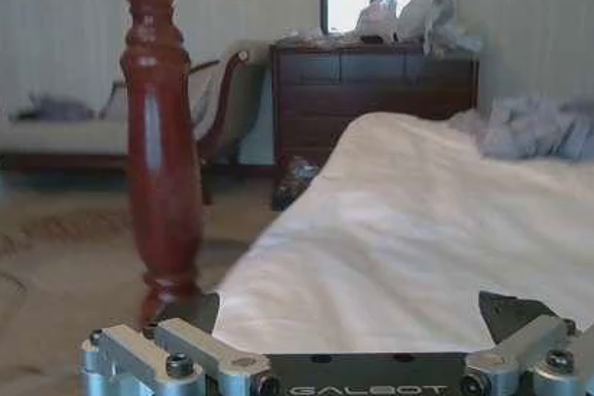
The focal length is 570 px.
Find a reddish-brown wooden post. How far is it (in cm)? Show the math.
Pixel: (165, 191)
Edges: (122, 71), (189, 66)
Apparent size = √((189 - 122)² + (71 - 66)²) = 67 px
Actual size ≈ 8.2 cm
Depth = focal length · actual size / apparent size = 570 · 8.2 / 67 = 69.8 cm
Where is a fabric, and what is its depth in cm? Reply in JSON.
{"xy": [377, 263], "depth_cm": 57.8}
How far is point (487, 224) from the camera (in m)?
0.701
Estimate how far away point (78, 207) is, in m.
3.086
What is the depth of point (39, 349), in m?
1.619
